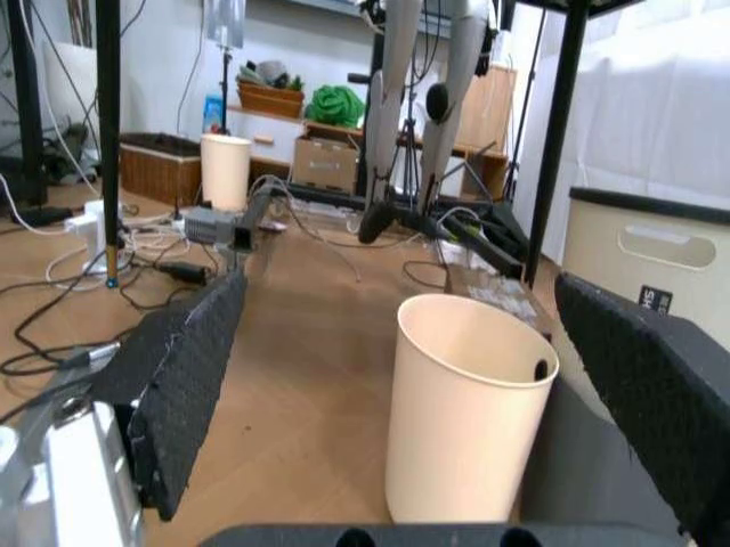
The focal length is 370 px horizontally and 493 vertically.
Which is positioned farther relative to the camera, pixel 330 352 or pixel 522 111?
pixel 522 111

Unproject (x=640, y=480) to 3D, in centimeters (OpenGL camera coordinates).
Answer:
(34.1, -19.0, -44.7)

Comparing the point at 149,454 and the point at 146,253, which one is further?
the point at 146,253

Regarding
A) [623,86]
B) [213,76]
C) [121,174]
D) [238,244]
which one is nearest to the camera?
[238,244]

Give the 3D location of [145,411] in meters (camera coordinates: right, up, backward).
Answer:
(-0.043, -0.020, -0.072)

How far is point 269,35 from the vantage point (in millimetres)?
2386

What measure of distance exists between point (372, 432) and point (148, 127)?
94.76 inches

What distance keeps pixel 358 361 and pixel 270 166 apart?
5.269 feet

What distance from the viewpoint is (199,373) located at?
0.304 ft

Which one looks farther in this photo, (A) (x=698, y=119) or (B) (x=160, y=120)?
(B) (x=160, y=120)

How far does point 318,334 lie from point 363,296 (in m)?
0.310

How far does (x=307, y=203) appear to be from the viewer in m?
1.967

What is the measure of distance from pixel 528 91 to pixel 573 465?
211.3 cm

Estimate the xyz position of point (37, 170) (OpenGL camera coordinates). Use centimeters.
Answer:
(-131.9, 31.3, -148.6)

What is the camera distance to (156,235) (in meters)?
1.434

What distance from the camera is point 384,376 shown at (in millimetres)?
914

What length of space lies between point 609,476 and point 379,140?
0.883 meters

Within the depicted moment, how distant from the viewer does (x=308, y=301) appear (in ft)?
3.938

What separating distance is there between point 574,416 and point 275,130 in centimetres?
205.6

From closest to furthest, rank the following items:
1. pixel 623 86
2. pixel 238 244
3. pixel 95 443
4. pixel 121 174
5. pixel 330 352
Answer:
pixel 95 443, pixel 330 352, pixel 238 244, pixel 623 86, pixel 121 174

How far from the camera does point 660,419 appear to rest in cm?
8.5

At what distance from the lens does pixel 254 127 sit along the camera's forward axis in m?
2.198

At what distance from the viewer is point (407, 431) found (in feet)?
1.663
